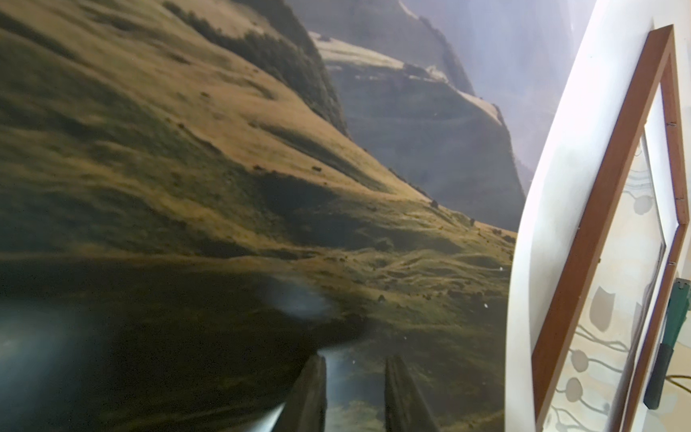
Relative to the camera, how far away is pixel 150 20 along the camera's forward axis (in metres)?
0.063

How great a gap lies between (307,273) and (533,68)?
15.6 centimetres

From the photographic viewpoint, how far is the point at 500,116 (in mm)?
130

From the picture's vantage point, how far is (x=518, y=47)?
131 mm

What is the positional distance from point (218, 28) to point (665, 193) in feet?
1.798

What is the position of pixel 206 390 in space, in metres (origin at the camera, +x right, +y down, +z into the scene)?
(-0.040, 0.047, 0.079)

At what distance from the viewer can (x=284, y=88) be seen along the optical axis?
7.9 centimetres

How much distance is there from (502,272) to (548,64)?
0.377ft

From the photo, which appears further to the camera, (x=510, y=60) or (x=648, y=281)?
(x=648, y=281)

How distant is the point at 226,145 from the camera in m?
0.074

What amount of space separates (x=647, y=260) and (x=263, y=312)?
0.504m

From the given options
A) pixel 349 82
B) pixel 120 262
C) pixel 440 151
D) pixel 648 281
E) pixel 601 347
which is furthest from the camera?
pixel 648 281

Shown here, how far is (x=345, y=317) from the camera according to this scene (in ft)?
0.331

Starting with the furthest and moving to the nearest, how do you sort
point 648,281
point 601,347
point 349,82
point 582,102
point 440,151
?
point 648,281
point 601,347
point 582,102
point 440,151
point 349,82

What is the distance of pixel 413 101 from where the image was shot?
10.1 centimetres

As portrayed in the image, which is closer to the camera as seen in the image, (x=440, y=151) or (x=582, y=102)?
(x=440, y=151)

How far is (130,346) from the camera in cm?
6.9

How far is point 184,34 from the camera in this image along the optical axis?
0.067 meters

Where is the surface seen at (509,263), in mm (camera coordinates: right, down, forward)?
(98, 26, 156)

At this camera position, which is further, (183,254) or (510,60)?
(510,60)

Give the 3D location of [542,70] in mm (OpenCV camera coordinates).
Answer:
(112, -77, 146)

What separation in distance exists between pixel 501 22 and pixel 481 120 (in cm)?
4.3

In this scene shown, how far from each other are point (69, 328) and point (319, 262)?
0.203ft
